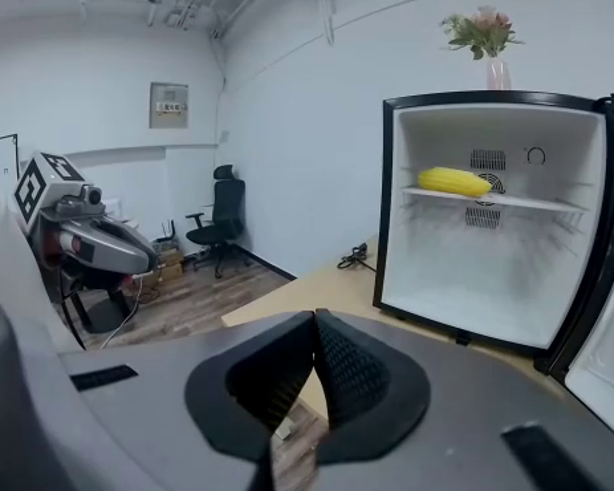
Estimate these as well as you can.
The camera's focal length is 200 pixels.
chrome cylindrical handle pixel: Chrome cylindrical handle not found.
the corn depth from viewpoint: 0.300 meters.
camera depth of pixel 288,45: 1.189 meters.
